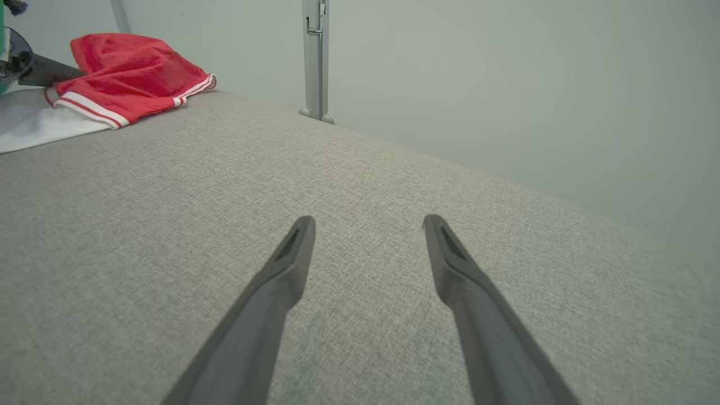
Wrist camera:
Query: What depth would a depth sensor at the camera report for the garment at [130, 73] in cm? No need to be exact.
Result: 35 cm
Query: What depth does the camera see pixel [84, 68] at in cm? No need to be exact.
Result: 36 cm
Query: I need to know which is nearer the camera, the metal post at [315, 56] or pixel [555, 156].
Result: pixel [555, 156]
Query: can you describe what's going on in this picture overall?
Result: two dark gripper fingers reach out over a wide grey, fabric-like surface with a pale wall or panel behind it. off to the left there's a crumpled red and white piece of clothing, with part of some dark device next to it. a metal post stands at the back.
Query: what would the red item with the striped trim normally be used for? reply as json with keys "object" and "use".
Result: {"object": "red and white garment", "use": "wearing as clothing"}
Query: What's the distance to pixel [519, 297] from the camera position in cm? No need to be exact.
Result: 15 cm
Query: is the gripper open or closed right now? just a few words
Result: it's open
